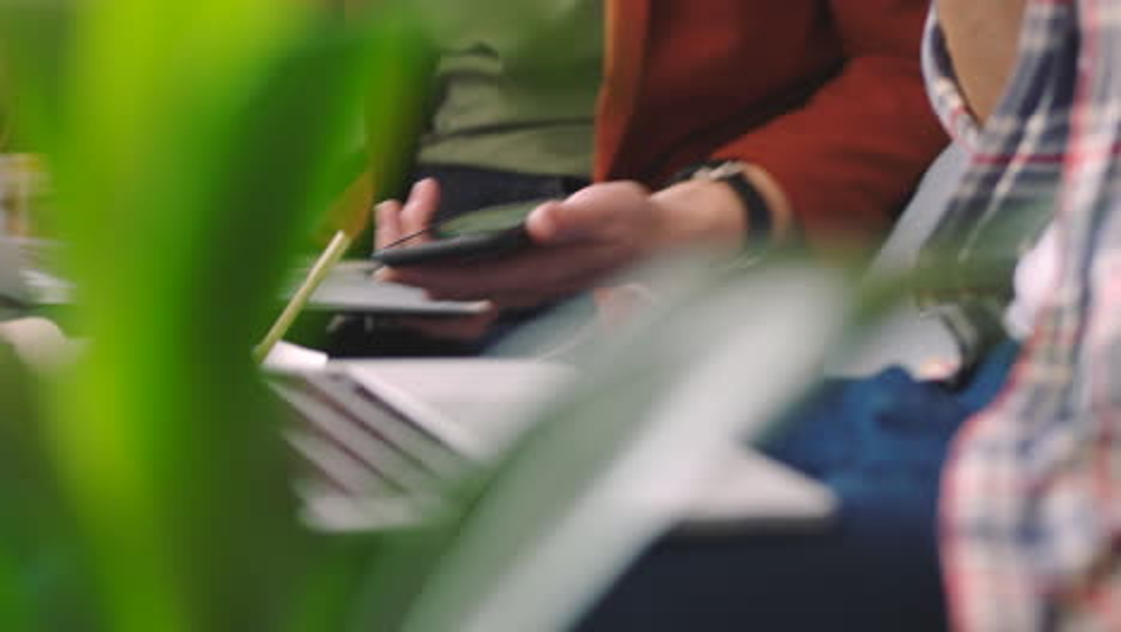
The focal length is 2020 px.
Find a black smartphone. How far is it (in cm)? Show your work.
Pixel: (468, 238)
Edge pixels: (374, 259), (542, 202)
Size in pixels = sqrt((542 - 374)^2 + (259 - 202)^2) = 177 px
True size: about 13.0 cm
Depth = focal length * true size / size in pixels = 2020 * 13.0 / 177 = 148.4 cm
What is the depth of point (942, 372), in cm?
143.2
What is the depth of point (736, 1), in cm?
206.2
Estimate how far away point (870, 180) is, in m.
1.934
